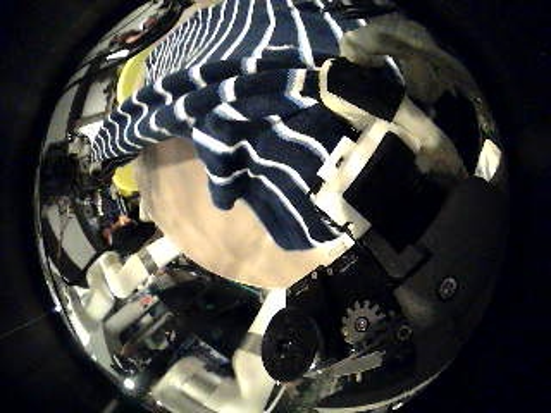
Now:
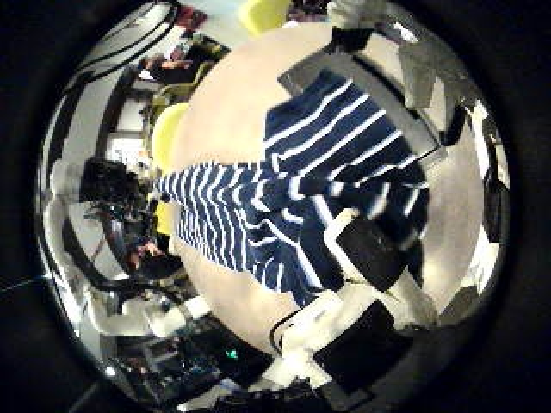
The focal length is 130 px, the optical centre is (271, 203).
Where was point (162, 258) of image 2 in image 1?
[134, 227]
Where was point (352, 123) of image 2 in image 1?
moved
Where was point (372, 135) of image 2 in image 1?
moved
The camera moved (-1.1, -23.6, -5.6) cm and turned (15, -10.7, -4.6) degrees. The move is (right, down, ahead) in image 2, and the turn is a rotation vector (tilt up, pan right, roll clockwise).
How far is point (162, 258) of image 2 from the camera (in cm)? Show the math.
Match in image 1: (134, 227)
Lens distortion: too large to triangulate
Depth ≈ 114.8 cm
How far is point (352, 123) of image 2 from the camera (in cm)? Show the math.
Match in image 1: it moved, so can't triangulate
Depth ≈ 9.0 cm
